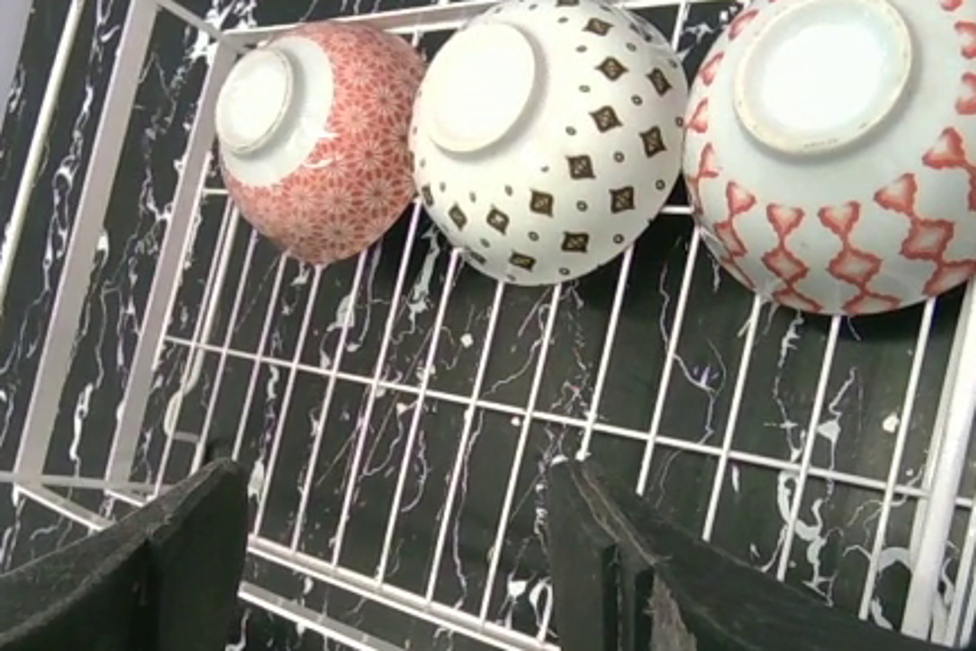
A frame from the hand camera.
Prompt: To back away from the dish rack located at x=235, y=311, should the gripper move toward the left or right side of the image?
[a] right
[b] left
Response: a

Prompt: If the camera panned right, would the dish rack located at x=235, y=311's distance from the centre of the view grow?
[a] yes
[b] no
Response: a

